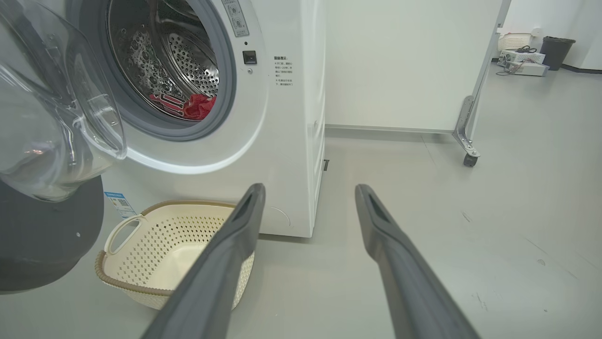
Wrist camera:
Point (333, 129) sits 1054 millimetres from the camera.
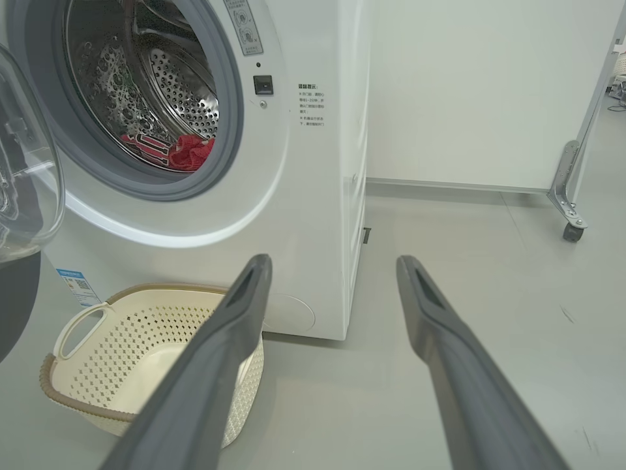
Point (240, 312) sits 90 millimetres from the camera.
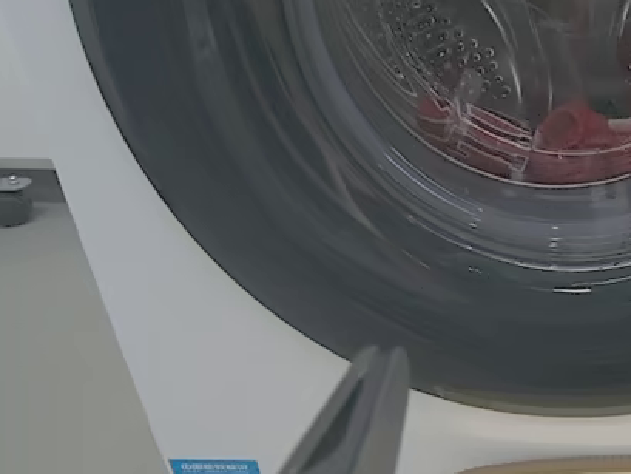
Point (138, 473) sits 771 millimetres from the camera.
